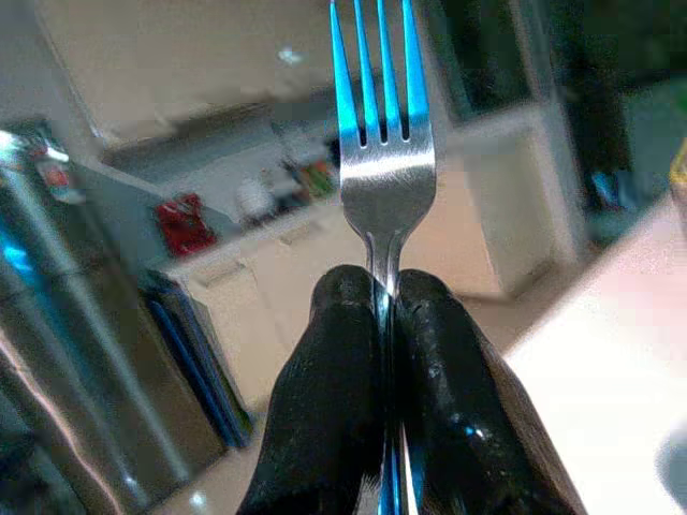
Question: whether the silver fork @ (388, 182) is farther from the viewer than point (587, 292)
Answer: No

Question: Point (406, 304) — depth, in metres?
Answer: 0.085m

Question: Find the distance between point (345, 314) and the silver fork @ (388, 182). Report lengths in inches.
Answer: 1.9in

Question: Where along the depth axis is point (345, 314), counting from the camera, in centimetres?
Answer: 7.6cm

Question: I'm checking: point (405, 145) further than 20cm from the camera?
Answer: No

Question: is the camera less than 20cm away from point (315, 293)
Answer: Yes

